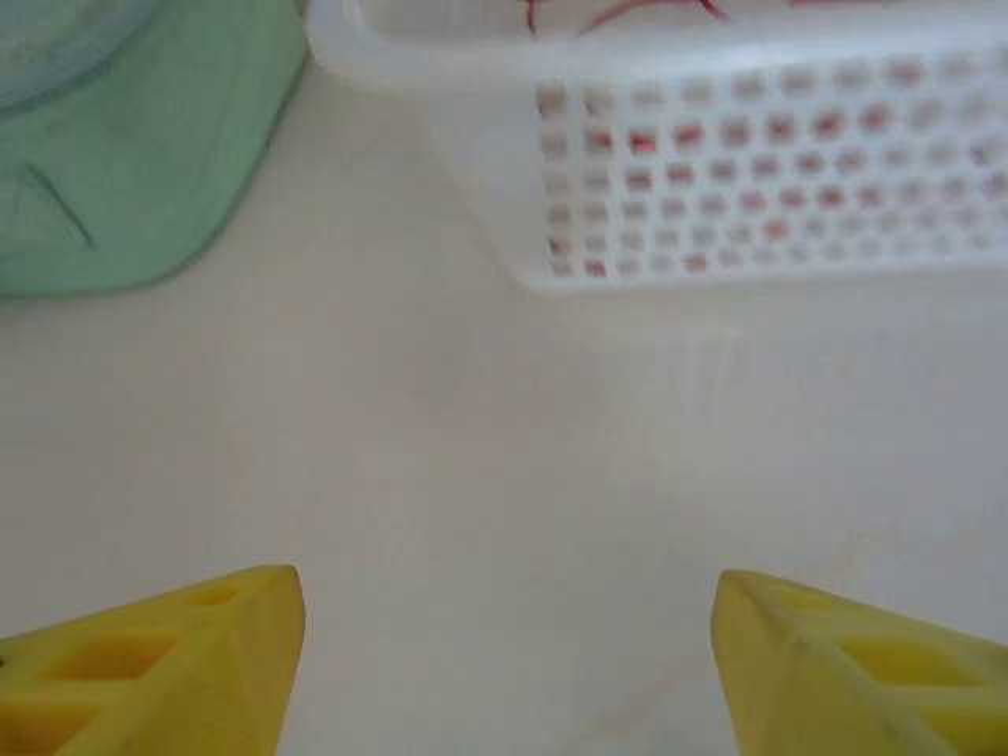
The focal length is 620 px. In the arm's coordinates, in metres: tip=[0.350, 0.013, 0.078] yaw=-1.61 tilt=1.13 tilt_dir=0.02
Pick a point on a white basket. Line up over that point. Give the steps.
White basket: at (678, 145)
Spot straight below the gripper: (537, 690)
Offset right in the image ≈ 0.039 m
Offset up in the image ≈ 0.098 m
Image right, in the arm's axes = (cos(yaw), sin(yaw)) = (cos(-1.61), sin(-1.61)) = (-0.039, -0.999)
Image up, in the arm's axes = (-sin(yaw), cos(yaw)) = (0.999, -0.039)
Move = offset right * image right + offset up * image up = 0.039 * (-0.039, -0.999) + 0.098 * (0.999, -0.039) = (0.096, -0.043) m
New position = tip + move = (0.350, 0.013) + (0.096, -0.043) = (0.446, -0.030) m
Distance to move = sqrt(0.096^2 + (-0.043)^2) = 0.105 m
Lined up before the move (within 0.02 m)? 0.105 >= 0.02, so no
